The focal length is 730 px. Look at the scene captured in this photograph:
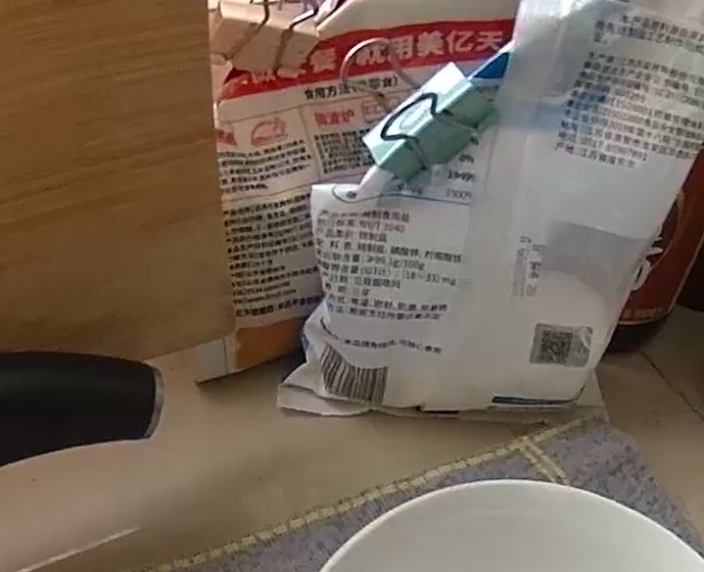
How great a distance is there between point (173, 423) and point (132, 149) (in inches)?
4.08

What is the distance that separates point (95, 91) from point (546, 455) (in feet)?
0.582

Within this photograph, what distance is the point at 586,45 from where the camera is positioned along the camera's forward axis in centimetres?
18.3

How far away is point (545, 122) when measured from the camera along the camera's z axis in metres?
0.196

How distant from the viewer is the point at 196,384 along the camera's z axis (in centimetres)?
25.5

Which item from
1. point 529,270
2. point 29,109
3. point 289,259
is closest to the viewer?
point 29,109

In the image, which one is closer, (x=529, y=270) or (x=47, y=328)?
(x=47, y=328)

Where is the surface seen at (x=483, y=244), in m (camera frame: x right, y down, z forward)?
(0.038, -0.012, 0.210)

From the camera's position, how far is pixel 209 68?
17.5 cm

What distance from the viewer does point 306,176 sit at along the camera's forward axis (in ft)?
0.768

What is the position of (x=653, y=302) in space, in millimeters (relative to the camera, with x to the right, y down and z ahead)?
(113, 4, 261)

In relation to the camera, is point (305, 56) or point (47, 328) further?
point (305, 56)

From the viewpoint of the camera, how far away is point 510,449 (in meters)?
0.235

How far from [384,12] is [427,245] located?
8.1cm

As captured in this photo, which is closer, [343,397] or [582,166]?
[582,166]

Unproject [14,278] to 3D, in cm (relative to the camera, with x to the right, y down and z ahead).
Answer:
(-8.4, -0.5, 16.8)

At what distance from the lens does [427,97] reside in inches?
7.33

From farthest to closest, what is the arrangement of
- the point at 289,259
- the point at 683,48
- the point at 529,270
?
the point at 289,259 → the point at 529,270 → the point at 683,48

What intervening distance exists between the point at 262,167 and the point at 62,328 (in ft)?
0.276

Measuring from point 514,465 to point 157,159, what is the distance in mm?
146

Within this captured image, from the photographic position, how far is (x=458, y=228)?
0.686ft

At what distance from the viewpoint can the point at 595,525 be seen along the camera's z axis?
0.525 feet

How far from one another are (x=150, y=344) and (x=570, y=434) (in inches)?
5.62
